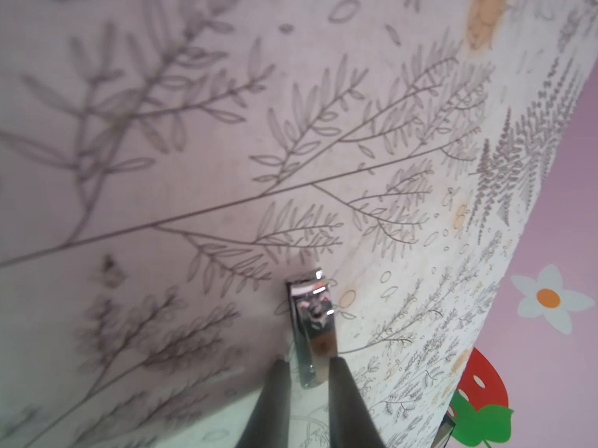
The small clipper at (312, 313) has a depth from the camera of 9 cm.
